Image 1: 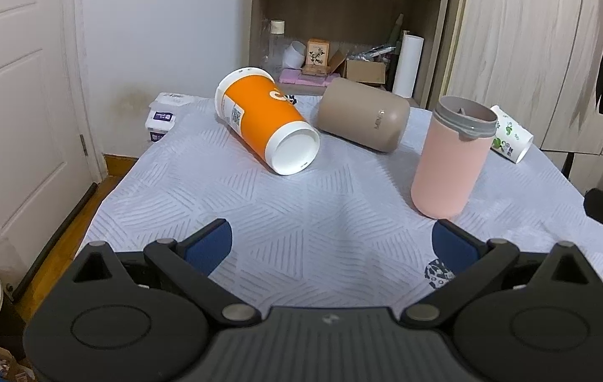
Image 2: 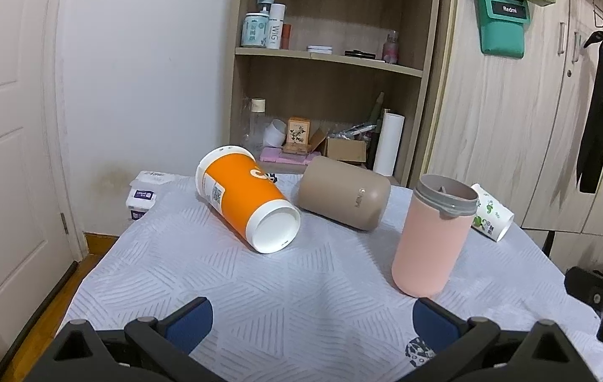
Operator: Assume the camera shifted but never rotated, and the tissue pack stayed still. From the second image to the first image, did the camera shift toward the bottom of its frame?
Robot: Yes.
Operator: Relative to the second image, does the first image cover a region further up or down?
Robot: Down.
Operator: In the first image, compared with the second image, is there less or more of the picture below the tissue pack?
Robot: More.
